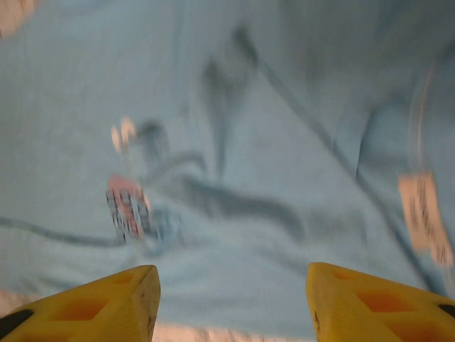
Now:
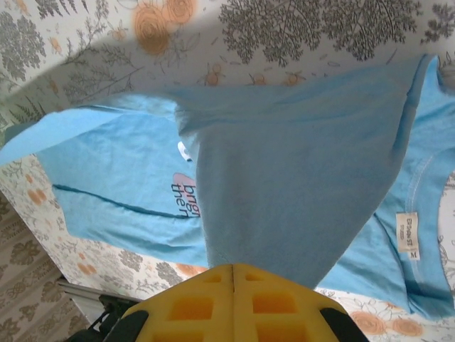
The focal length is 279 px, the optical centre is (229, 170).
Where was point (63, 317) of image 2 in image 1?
out of view
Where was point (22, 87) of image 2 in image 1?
out of view
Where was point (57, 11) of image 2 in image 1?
out of view
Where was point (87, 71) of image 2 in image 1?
out of view
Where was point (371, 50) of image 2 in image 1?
out of view
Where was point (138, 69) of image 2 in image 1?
out of view
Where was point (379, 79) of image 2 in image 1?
out of view
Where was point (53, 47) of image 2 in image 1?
out of view
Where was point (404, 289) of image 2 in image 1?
out of view
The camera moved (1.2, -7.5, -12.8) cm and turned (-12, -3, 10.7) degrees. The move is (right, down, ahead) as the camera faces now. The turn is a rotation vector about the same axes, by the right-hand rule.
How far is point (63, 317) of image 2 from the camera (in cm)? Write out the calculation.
Match in image 1: out of view, so can't triangulate
Depth by eye ≈ 81.3 cm
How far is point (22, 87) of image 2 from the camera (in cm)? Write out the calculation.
Match in image 1: out of view, so can't triangulate
Depth by eye ≈ 41.1 cm
